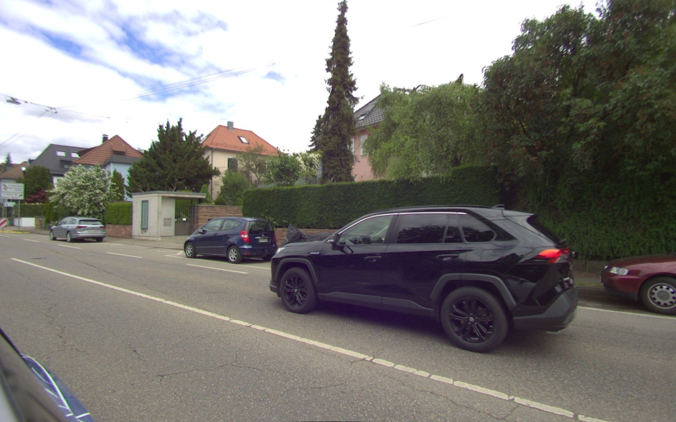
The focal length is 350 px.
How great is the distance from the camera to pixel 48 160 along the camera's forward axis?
55420mm

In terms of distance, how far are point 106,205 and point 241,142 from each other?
55.9 feet

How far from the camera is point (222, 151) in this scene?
120ft

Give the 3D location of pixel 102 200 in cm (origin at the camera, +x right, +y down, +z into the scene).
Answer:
(-1817, -70, 2779)

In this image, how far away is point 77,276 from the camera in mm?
8740

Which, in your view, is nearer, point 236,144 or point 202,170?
point 202,170

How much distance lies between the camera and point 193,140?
32758mm

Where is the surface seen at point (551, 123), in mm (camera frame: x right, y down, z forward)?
(5562, -2137, 8940)

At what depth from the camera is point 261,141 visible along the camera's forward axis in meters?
42.9

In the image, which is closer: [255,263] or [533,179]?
[533,179]

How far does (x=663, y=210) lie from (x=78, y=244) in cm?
2526

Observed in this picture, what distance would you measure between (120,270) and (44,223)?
105 ft

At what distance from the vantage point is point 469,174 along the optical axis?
10903mm

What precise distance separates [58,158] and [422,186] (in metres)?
65.5

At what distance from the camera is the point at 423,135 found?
12110 millimetres

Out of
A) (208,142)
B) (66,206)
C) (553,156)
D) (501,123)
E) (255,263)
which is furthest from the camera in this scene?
(208,142)

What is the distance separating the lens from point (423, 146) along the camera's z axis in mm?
12013

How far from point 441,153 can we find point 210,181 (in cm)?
2645

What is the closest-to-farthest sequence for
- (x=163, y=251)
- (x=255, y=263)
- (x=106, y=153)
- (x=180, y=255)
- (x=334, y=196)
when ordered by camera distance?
(x=255, y=263) < (x=334, y=196) < (x=180, y=255) < (x=163, y=251) < (x=106, y=153)

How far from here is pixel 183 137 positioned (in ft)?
106

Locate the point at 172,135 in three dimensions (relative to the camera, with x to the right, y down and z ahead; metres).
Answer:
(-13.94, -6.28, 30.56)

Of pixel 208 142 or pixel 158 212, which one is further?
pixel 208 142

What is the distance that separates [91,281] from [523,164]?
11419mm
